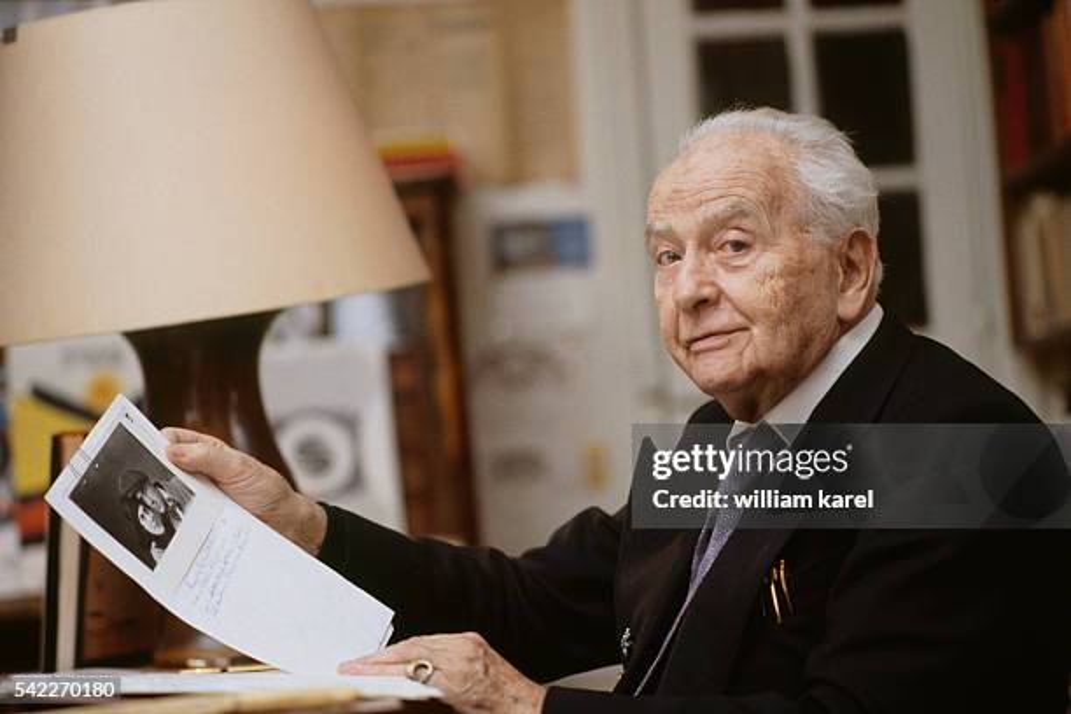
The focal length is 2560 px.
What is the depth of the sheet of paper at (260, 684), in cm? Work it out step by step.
Endpoints: (120, 680), (434, 688)
Actual size ≈ 22.4 cm
Size in pixels = √((434 − 120)² + (688 − 680)²) = 314 px
Depth = focal length × actual size / size in pixels = 2560 × 22.4 / 314 = 182.6 cm
